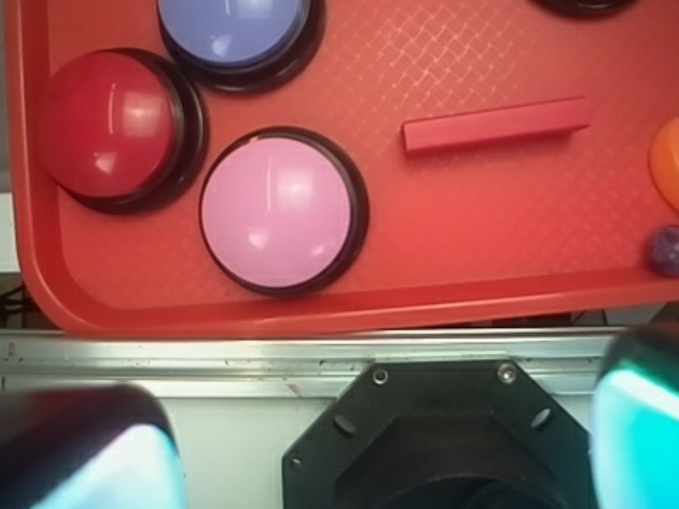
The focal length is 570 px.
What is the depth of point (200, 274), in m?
0.294
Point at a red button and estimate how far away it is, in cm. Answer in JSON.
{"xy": [110, 126], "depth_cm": 26.6}
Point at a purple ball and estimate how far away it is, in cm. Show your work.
Location: (676, 248)
Endpoints: (674, 226), (674, 277)
Size in pixels = 277 - 226 = 51 px
True size ≈ 2.6 cm
Distance from the camera = focal length × true size / size in pixels = 570 × 2.6 / 51 = 29.1 cm
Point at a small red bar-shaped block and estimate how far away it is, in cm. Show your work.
Location: (495, 126)
Endpoints: (402, 140), (589, 113)
Size in pixels = √((589 - 402)² + (140 - 113)²) = 189 px
True size ≈ 9.1 cm
Distance from the camera = focal length × true size / size in pixels = 570 × 9.1 / 189 = 27.4 cm
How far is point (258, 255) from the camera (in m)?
0.266
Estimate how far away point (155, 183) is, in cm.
27.6
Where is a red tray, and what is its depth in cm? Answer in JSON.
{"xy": [440, 260], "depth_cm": 29.8}
